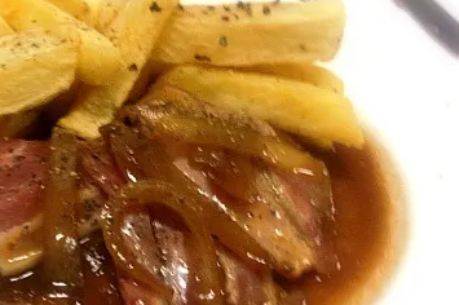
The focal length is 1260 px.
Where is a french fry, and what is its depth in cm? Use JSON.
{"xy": [273, 102], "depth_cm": 49.8}
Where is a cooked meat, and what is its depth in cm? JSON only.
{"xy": [7, 292], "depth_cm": 44.3}
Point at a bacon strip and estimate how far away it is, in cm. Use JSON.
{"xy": [140, 239], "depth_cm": 45.4}
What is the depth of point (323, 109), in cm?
49.5
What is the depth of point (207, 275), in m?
0.453
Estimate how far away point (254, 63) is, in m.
0.499
